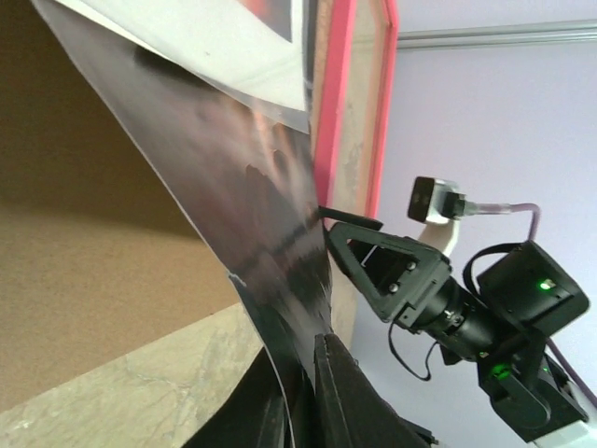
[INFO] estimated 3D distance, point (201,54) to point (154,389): 17.7 centimetres.
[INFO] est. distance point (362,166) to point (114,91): 51.6 centimetres.
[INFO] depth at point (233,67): 21.4 centimetres.
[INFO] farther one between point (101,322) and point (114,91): Point (101,322).
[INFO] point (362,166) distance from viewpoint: 61.6 centimetres.
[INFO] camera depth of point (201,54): 18.5 centimetres.
